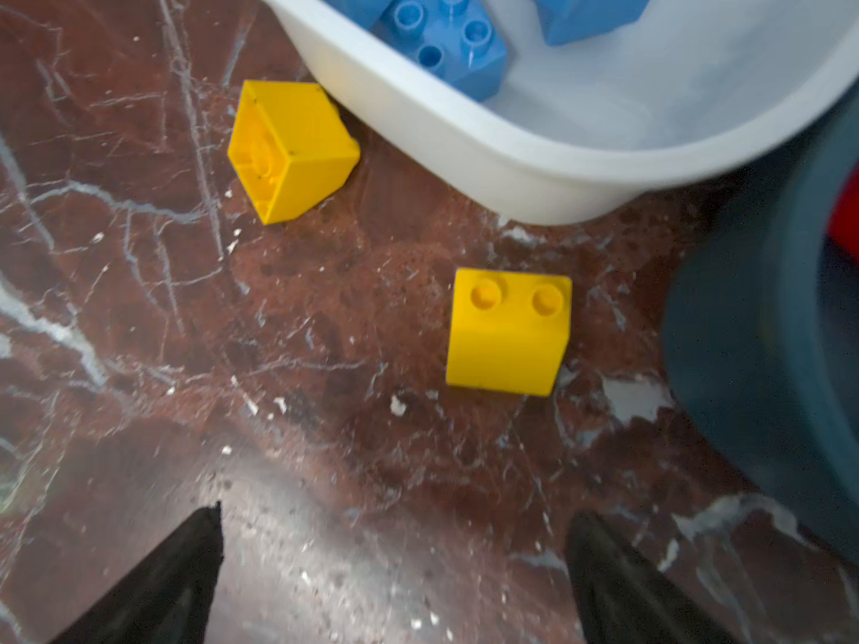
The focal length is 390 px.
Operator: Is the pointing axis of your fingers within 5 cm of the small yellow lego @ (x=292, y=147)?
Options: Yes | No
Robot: No
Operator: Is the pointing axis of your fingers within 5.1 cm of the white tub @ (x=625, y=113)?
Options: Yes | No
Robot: No
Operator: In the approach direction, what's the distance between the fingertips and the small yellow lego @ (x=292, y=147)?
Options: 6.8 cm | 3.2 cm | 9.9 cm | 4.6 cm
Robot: 6.8 cm
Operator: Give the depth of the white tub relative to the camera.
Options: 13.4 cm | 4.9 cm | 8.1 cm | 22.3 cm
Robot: 13.4 cm
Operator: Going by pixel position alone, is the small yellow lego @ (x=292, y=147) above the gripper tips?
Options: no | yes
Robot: yes
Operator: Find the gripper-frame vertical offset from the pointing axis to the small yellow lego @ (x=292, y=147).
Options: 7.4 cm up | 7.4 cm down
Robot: 7.4 cm up
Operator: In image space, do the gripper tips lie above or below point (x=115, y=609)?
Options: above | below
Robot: above
